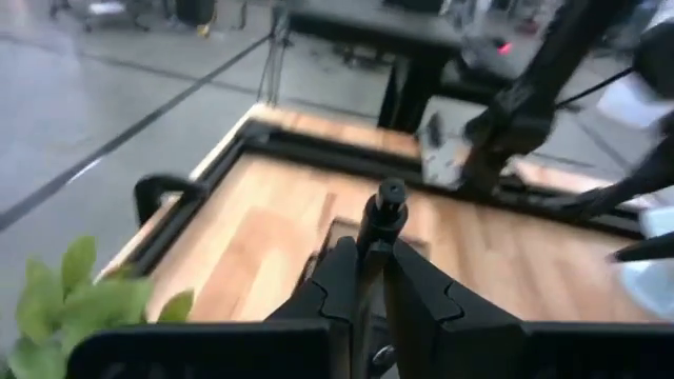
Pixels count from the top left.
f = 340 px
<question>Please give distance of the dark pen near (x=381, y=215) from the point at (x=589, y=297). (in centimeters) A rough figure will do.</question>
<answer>44</answer>
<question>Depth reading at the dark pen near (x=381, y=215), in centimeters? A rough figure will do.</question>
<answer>9</answer>
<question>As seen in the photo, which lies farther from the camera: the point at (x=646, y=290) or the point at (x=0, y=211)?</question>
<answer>point at (x=0, y=211)</answer>
